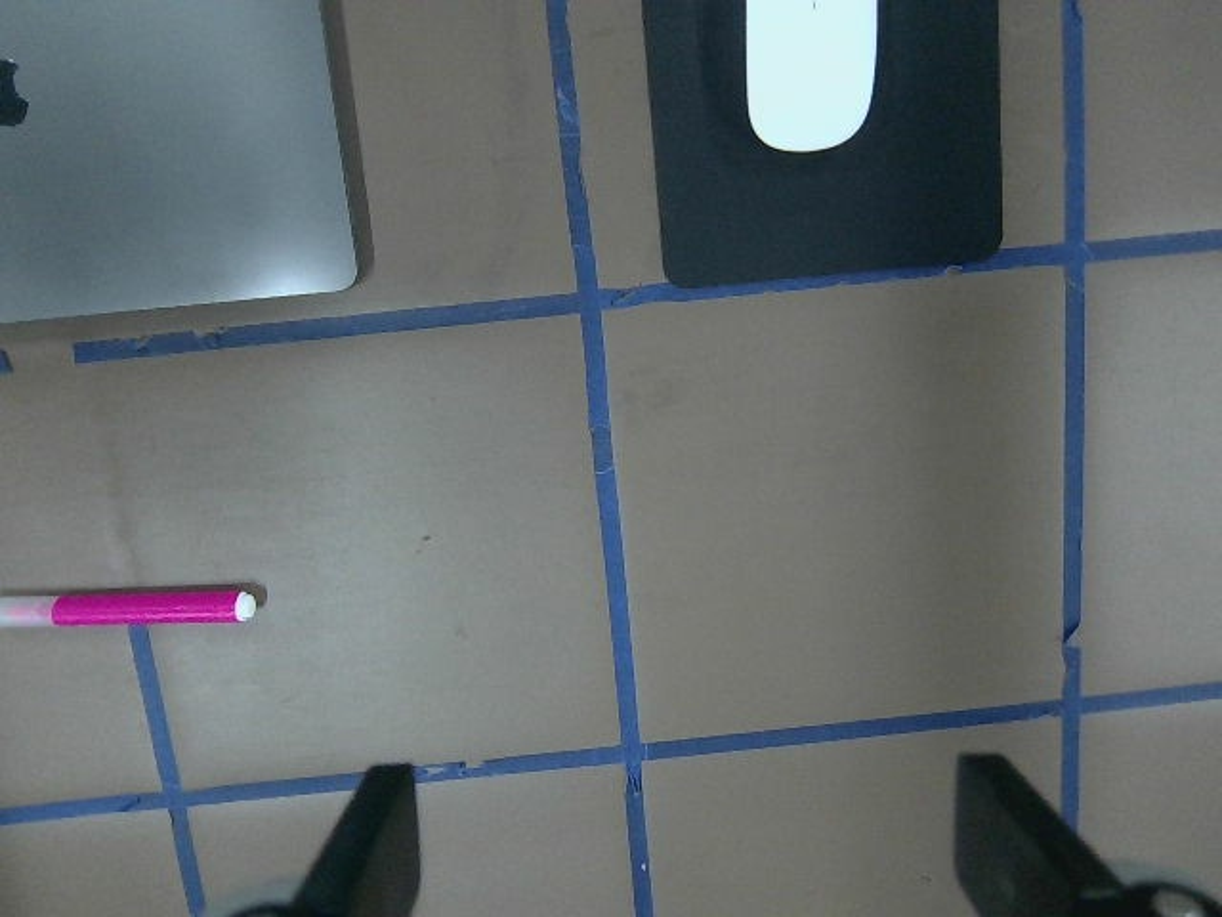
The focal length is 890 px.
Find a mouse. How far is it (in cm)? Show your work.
Pixel: (812, 77)
Edges: (745, 76), (875, 76)
Apparent size = 875 - 745 = 130 px
Actual size ~ 5.9 cm
Distance from the camera = focal length * actual size / apparent size = 890 * 5.9 / 130 = 40.4 cm
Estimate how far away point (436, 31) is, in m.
0.407
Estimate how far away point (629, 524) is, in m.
0.454
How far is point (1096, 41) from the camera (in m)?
0.416
